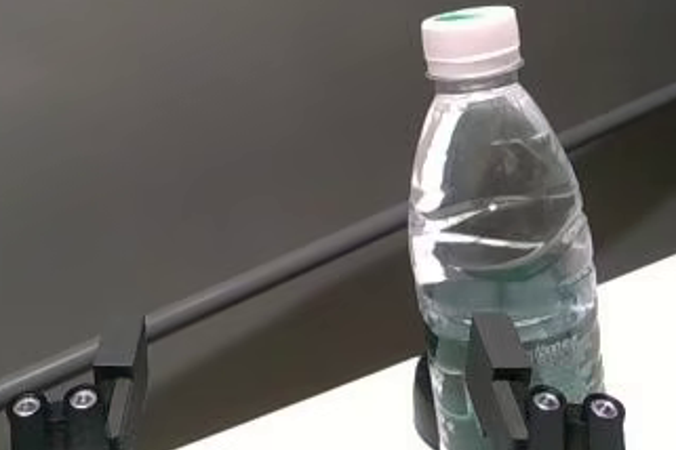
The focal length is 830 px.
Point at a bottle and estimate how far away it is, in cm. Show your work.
Pixel: (498, 230)
Edges: (413, 268), (589, 241)
Apparent size = √((589 - 413)² + (268 - 241)²) = 178 px
Actual size ≈ 5.8 cm
Distance from the camera = focal length × actual size / apparent size = 830 × 5.8 / 178 = 27.0 cm
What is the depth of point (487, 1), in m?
1.043
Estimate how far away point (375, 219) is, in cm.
81.0
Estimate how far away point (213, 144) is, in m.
0.890
